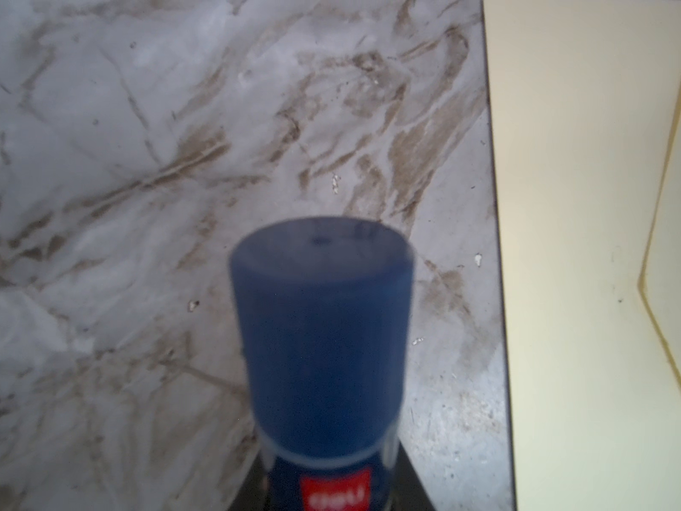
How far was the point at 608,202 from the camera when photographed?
11.2 cm

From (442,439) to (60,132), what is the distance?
0.549ft

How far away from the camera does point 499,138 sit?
0.368ft

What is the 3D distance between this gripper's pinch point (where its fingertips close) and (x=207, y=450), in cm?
4.3

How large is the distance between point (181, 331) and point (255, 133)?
7.0cm

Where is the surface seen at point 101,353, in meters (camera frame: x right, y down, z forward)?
(-0.080, 0.031, 0.093)

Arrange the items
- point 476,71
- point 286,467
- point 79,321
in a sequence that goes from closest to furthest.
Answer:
point 286,467 < point 79,321 < point 476,71

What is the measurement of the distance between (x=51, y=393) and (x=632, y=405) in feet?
0.669

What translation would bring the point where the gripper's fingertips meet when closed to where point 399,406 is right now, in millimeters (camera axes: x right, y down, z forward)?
(23, -6, 6)

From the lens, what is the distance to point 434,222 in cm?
10.7

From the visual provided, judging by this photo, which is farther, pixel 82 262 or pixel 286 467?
pixel 82 262

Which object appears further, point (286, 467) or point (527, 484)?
point (527, 484)

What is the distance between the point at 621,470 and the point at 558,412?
0.030 meters

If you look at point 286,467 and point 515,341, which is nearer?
point 286,467

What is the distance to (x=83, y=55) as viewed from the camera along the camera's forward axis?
0.103m

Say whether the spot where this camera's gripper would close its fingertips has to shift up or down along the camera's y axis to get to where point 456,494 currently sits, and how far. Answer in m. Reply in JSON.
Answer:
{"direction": "down", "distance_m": 0.023}

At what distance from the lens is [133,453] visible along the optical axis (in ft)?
0.298

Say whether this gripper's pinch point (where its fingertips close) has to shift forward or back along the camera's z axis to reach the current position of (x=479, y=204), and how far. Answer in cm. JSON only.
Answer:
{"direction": "forward", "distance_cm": 1.8}

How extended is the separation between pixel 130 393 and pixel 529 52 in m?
0.188

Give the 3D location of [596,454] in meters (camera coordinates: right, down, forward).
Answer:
(0.093, 0.067, 0.102)

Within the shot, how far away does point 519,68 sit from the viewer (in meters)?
0.116

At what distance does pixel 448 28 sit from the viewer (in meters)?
0.116

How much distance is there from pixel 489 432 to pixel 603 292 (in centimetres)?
6.5

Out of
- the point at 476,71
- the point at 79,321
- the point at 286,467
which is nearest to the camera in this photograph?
the point at 286,467

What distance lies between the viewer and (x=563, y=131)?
0.115 m

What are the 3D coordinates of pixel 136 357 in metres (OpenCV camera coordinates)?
(-0.069, 0.032, 0.094)

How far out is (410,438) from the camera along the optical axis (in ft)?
0.323
